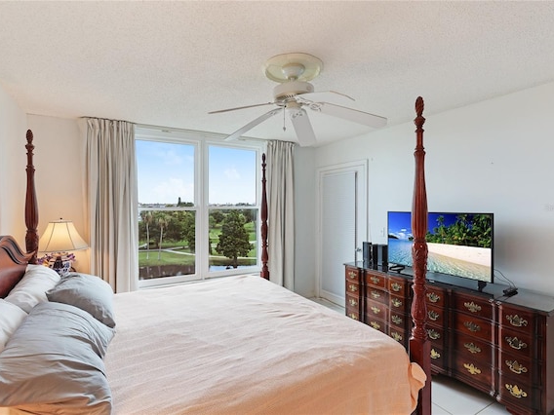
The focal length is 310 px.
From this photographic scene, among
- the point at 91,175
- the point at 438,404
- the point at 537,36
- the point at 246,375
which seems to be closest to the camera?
the point at 246,375

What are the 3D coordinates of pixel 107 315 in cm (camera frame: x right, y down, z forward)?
(-102, 65, 183)

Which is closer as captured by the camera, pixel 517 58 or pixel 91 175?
pixel 517 58

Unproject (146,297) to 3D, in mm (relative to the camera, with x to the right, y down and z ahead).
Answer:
(-1070, 741, 2506)

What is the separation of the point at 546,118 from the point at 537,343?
67.4 inches

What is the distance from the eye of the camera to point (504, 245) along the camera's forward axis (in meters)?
2.76

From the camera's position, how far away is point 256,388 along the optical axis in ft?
4.29

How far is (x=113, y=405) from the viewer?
1.16 m

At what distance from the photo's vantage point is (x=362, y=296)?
3.51m

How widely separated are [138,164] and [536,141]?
13.2 ft

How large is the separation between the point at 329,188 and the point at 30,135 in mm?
3661

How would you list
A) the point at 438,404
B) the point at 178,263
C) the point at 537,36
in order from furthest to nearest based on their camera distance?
the point at 178,263 → the point at 438,404 → the point at 537,36

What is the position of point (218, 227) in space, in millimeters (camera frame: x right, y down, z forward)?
(-827, 285, 4370)

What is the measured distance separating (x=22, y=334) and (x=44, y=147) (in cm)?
275

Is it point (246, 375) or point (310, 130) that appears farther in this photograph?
point (310, 130)

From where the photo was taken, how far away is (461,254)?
8.97 ft

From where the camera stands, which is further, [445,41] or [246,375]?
[445,41]

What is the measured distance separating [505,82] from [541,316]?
1741 millimetres

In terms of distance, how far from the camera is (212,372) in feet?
4.60

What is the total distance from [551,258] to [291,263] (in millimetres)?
2935

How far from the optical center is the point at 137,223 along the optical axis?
3.64 meters

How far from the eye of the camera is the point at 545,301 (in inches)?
91.5

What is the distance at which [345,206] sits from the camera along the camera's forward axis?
14.7ft
